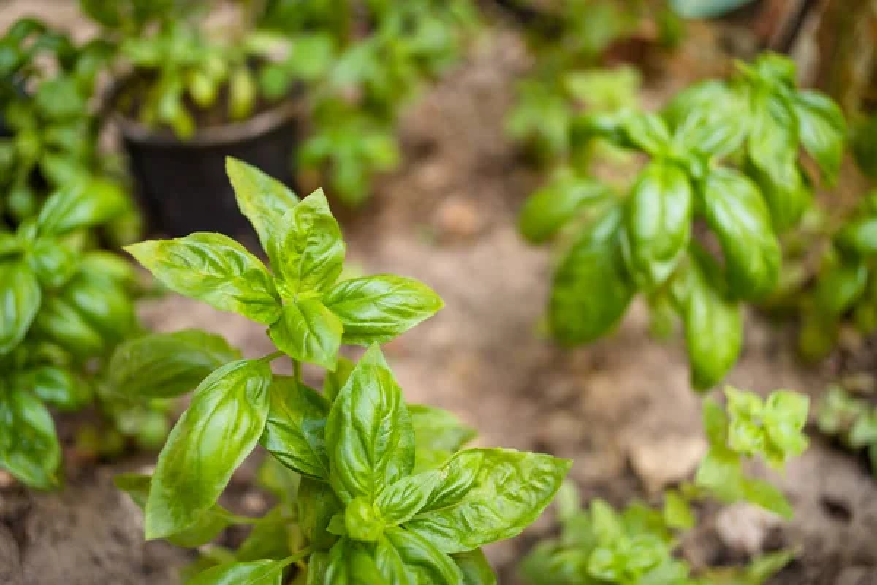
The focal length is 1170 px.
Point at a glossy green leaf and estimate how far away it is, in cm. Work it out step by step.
Position in the image: (208, 445)
Opposite edges: (152, 537), (259, 361)
Size in pixels = √((259 - 152)² + (537 - 361)²) = 206 px
Physical size ≈ 7.9 cm
Distance = focal length · physical size / size in pixels = 1170 · 7.9 / 206 = 44.9 cm
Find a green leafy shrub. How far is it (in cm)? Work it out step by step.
Position in the image: (686, 192)
Opposite edges: (554, 335), (817, 92)
Size in pixels = √((817 - 554)² + (335 - 92)²) = 358 px
Physical size ≈ 18.5 cm
Distance = focal length · physical size / size in pixels = 1170 · 18.5 / 358 = 60.5 cm
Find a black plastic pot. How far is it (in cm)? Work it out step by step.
Position in the image: (202, 168)
Opposite edges: (138, 192), (295, 138)
Size in pixels = √((295 - 138)² + (192 - 138)²) = 166 px
Physical size ≈ 11.7 cm
Distance = focal length · physical size / size in pixels = 1170 · 11.7 / 166 = 82.5 cm
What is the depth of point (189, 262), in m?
0.464
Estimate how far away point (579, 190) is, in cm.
66.9
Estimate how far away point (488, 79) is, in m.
1.038
